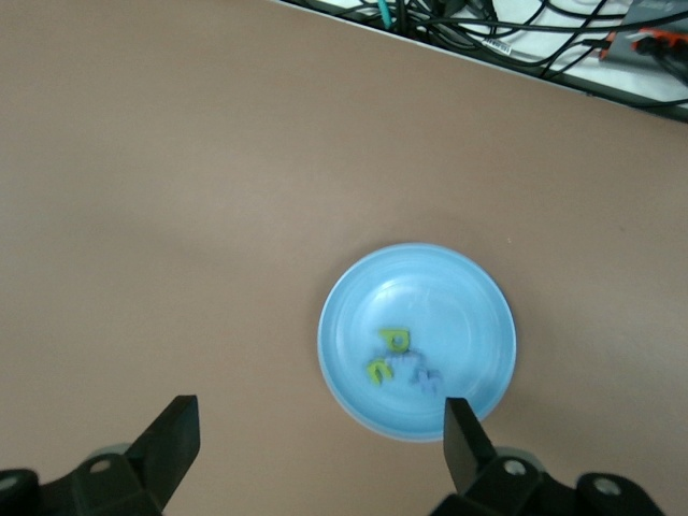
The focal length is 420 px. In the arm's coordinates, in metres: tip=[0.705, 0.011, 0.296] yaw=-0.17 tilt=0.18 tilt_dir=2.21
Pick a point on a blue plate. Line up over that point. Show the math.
Blue plate: at (462, 290)
Going straight down, the gripper lands at: (374, 329)
Gap right in the picture ≈ 0.094 m
Gap up in the picture ≈ 0.040 m
Picture right, in the arm's axes = (cos(yaw), sin(yaw)) = (cos(-0.17), sin(-0.17)) = (0.986, -0.169)
Picture up, in the arm's axes = (-sin(yaw), cos(yaw)) = (0.169, 0.986)
Move = gap right × picture right + gap up × picture up = 0.094 × (0.986, -0.169) + 0.040 × (0.169, 0.986) = (0.099, 0.024) m
Target = tip + move = (0.705, 0.011) + (0.099, 0.024) = (0.804, 0.035) m
Length of the move = √(0.099² + 0.024²) = 0.102 m
Lined up already (within 0.02 m)? 0.102 ≥ 0.02, so no
